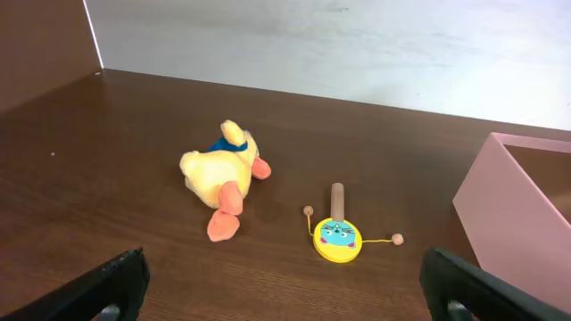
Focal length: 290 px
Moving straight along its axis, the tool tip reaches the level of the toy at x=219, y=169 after 19.9 cm.
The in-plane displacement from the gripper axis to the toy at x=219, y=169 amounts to 7.1 cm to the left and 7.0 cm down.
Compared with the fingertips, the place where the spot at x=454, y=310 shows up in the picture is lower.
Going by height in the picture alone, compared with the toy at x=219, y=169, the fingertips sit lower.
